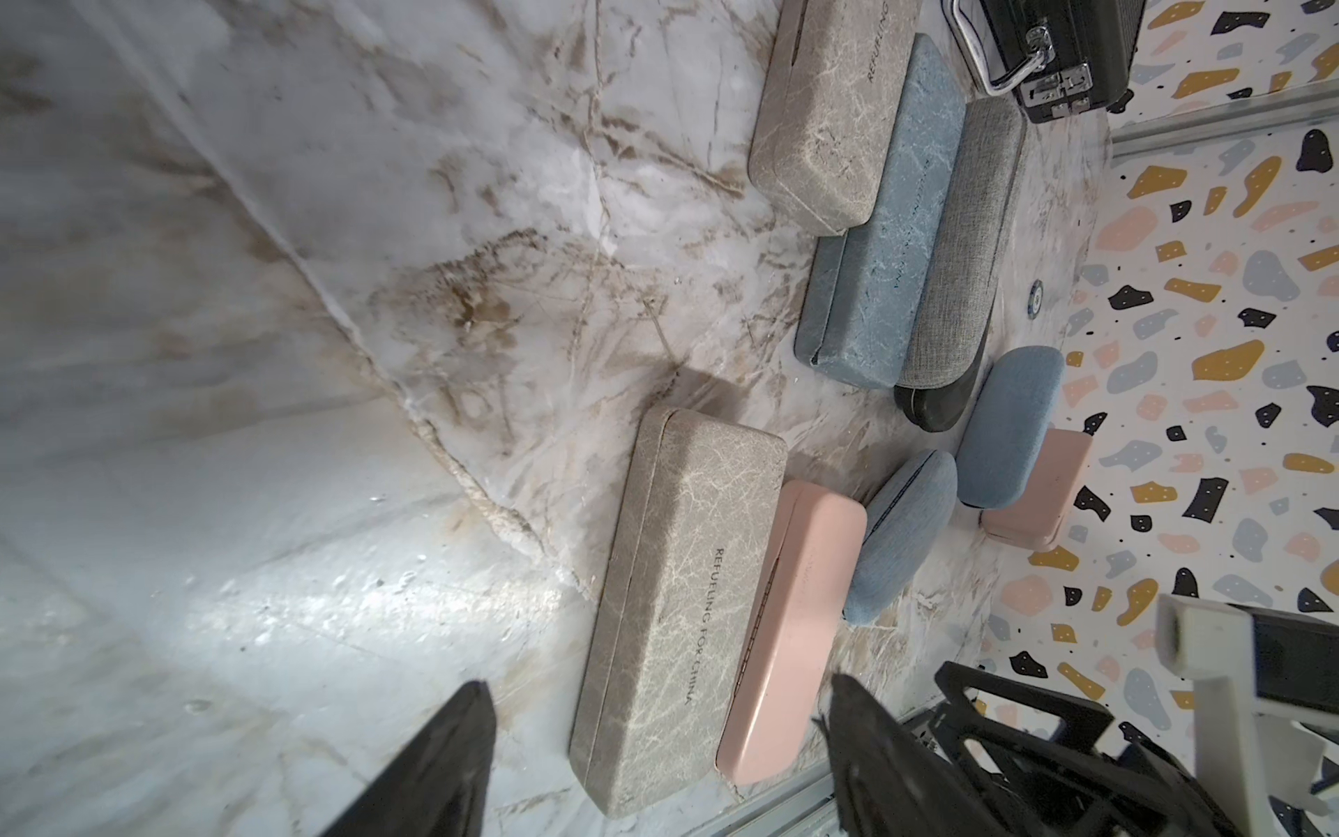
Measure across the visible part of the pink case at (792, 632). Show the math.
True size ≈ 15.7 cm
Opposite edges: (755, 781), (828, 490)
Size in pixels = √((828 - 755)² + (781 - 490)²) = 300 px
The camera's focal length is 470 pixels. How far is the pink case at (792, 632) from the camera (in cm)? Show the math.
Depth = focal length · true size / size in pixels = 470 · 15.7 / 300 = 24.6 cm
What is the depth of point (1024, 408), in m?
0.432
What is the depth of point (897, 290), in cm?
25.7
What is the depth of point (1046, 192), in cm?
49.5
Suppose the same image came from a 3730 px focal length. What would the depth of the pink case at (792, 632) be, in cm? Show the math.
Depth = focal length · true size / size in pixels = 3730 · 15.7 / 300 = 195.2 cm
